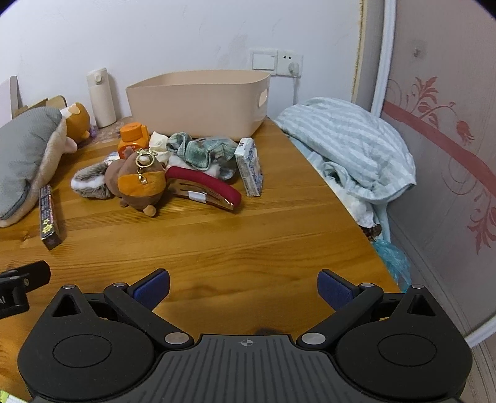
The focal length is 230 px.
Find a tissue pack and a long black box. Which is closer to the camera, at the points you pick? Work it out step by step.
Tissue pack: pixel (250, 167), depth ≈ 26.9 cm
Long black box: pixel (48, 217), depth ≈ 23.5 cm
Comparison: 23.5 < 26.9
Closer: long black box
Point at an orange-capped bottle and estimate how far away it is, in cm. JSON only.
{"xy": [132, 138], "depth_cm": 30.3}
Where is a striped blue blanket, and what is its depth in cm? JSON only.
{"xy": [347, 146], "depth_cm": 42.2}
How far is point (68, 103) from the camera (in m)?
0.505
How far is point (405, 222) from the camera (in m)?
0.608
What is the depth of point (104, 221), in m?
0.261
